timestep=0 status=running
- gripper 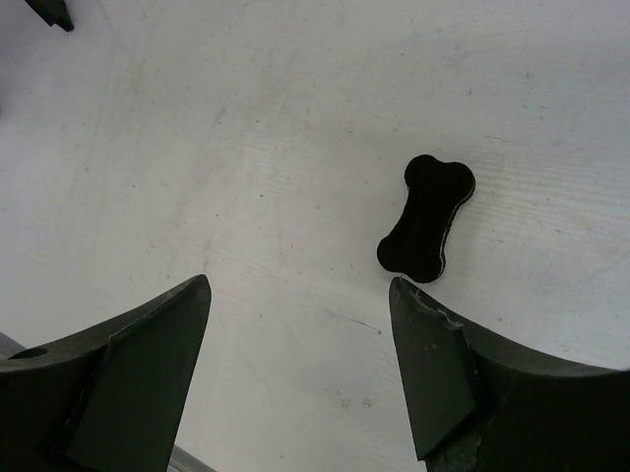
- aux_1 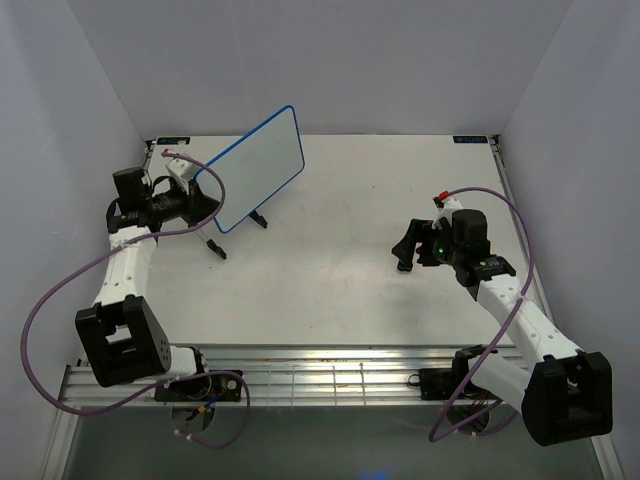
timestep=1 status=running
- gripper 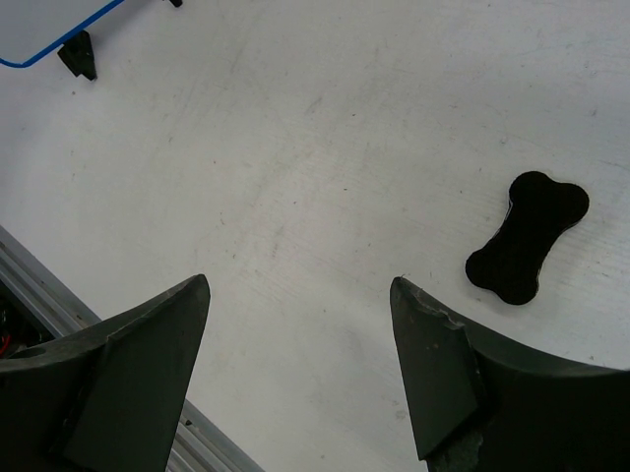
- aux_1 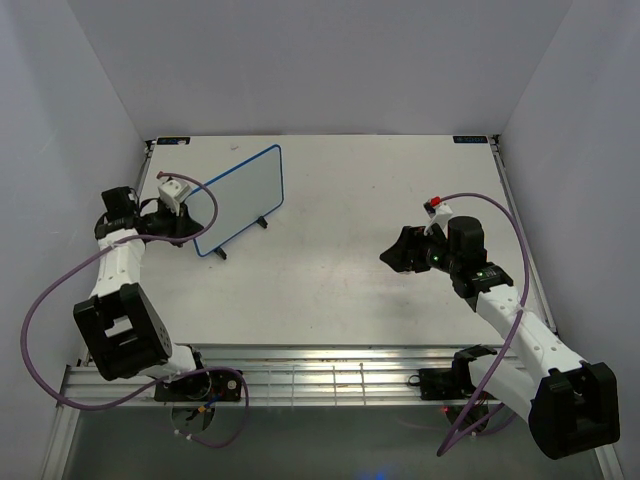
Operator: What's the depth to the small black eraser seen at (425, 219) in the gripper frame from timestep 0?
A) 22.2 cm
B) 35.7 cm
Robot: A)
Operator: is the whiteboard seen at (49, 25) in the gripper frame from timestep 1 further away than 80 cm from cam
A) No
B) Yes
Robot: A)
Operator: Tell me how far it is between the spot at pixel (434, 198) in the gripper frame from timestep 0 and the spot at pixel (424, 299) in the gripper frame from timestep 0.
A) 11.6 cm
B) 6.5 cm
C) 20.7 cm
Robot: A)
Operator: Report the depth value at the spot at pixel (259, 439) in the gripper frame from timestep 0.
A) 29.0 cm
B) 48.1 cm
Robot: A)
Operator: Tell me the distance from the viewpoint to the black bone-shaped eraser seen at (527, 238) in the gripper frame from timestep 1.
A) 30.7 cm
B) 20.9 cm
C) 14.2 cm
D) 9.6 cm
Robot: B)
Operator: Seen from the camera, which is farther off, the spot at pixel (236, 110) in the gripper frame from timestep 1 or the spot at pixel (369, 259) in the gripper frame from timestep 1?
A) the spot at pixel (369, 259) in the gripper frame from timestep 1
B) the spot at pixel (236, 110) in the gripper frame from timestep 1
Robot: B)
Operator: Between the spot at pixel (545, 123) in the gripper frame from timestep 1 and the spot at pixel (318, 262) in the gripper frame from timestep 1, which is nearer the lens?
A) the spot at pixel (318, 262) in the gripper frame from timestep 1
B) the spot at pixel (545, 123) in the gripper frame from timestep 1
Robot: B)
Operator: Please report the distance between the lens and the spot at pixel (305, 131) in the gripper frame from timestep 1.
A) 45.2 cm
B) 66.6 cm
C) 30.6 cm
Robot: C)
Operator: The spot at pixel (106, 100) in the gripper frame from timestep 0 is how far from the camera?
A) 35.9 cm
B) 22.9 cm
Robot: A)
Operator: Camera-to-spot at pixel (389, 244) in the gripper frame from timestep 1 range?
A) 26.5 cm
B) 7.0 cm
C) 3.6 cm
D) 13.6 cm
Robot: A)
